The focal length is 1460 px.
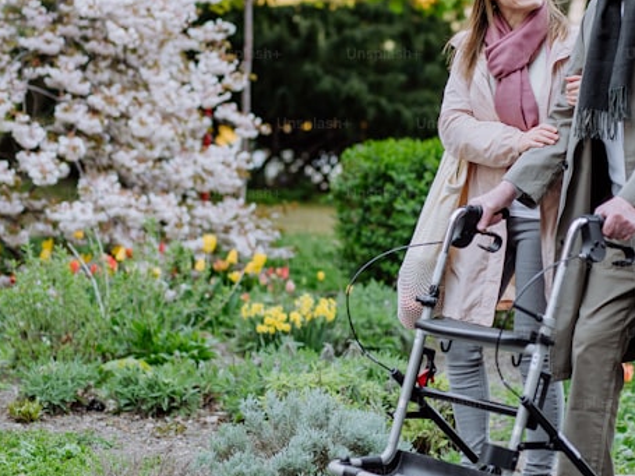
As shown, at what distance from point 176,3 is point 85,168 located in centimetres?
136

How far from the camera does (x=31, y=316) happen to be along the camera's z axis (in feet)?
25.1

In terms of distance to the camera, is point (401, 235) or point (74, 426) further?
point (401, 235)

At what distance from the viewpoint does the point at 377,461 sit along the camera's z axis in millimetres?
4200

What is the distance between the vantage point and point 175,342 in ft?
24.8

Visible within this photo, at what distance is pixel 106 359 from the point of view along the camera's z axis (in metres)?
7.52

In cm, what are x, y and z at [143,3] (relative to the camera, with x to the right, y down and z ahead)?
(-124, -167, 1035)

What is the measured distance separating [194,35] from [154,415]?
5.14 m

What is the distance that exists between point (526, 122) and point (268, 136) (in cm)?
1867

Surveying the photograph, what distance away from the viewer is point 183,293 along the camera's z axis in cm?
896

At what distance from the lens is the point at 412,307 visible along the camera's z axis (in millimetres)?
5007

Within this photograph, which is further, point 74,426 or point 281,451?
point 74,426

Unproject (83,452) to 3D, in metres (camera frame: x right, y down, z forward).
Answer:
(-0.92, 0.85, 5.87)

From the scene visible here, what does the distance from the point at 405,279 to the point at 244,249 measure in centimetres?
606

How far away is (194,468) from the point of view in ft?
17.5

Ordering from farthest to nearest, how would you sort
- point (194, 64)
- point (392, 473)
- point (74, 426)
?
point (194, 64)
point (74, 426)
point (392, 473)

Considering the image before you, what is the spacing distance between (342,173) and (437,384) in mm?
5147

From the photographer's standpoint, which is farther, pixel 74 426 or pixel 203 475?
pixel 74 426

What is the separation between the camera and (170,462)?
520 centimetres

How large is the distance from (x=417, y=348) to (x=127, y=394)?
2.71 meters

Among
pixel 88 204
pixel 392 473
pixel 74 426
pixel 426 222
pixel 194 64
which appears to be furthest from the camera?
pixel 194 64

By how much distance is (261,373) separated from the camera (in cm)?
694

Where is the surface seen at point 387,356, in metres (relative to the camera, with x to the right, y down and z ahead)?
(0.37, 0.63, 7.74)
